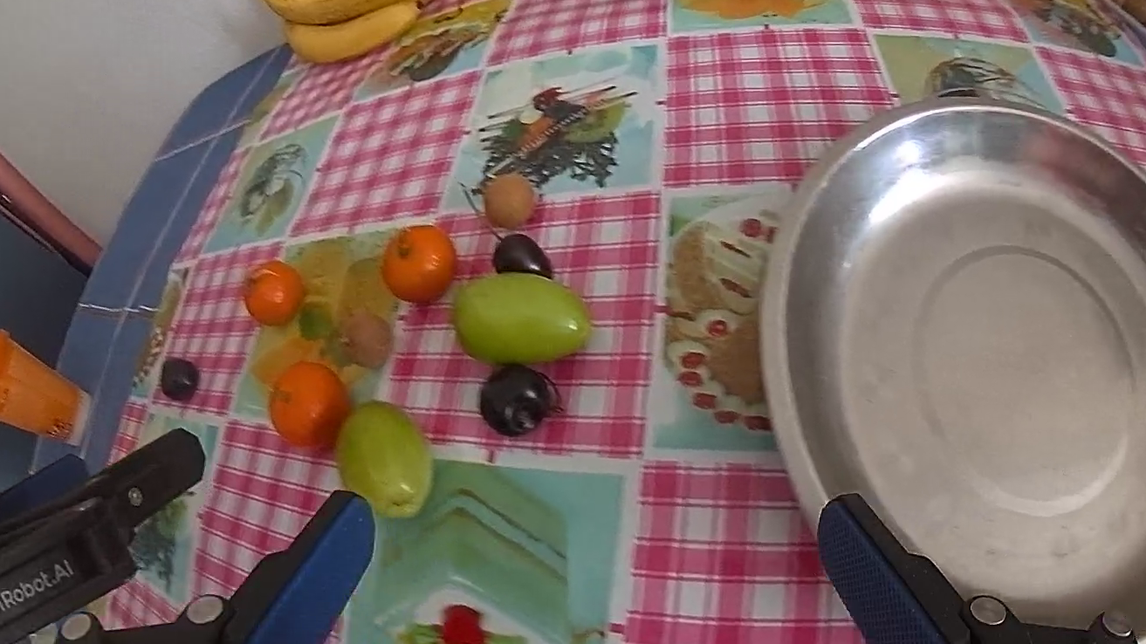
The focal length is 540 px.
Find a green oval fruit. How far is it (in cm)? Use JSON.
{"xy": [511, 318], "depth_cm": 19.9}
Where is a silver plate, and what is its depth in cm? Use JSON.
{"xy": [1000, 339], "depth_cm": 16.9}
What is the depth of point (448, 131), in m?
0.31
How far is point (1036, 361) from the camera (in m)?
0.16
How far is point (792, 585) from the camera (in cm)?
15.9
